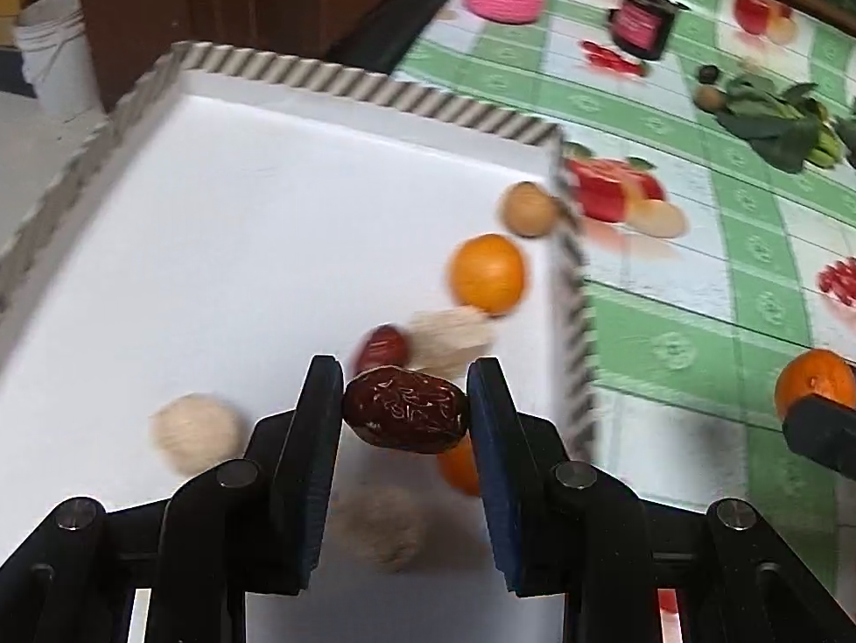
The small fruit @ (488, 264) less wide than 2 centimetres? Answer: no
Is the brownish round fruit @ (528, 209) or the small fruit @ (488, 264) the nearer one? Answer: It looks like the small fruit is nearer.
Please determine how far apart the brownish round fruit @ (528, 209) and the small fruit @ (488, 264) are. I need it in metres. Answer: Around 0.054 metres, point to point.
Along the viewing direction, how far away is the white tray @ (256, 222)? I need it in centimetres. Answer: The white tray @ (256, 222) sits about 24.6 centimetres away.
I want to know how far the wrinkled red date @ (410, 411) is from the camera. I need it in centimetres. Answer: Around 11.7 centimetres.
